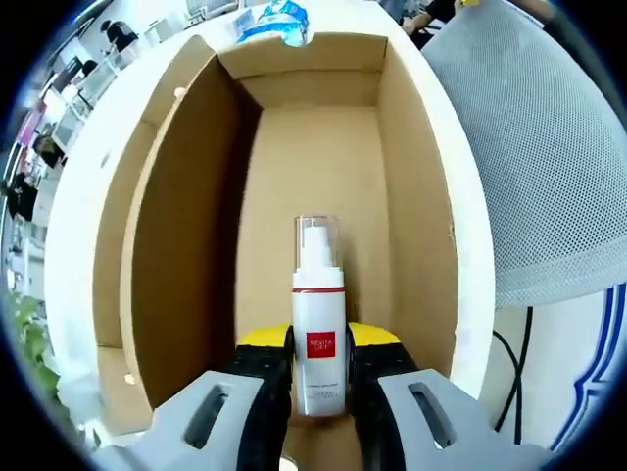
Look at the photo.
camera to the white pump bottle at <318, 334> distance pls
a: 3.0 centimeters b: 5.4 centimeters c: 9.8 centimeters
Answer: c
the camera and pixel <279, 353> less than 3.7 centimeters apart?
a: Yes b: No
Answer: b
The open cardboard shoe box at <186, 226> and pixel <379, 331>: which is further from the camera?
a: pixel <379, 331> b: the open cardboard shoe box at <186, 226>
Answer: b
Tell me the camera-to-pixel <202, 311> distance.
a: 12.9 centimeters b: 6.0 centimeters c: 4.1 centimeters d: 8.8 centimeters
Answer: a
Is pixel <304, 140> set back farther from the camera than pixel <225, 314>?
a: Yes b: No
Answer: a
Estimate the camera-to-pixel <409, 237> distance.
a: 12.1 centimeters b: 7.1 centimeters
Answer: a
